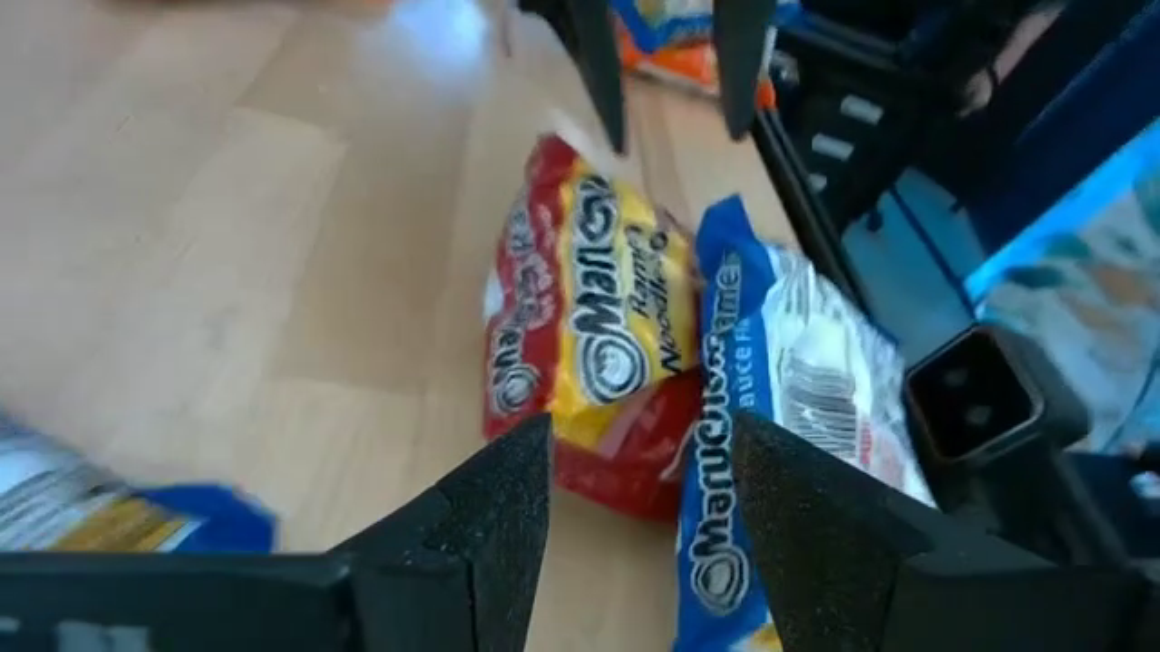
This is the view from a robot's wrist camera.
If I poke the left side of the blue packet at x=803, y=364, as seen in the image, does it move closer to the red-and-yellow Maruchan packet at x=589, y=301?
no
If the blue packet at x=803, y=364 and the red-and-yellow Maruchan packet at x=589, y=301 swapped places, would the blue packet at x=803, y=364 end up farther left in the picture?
yes
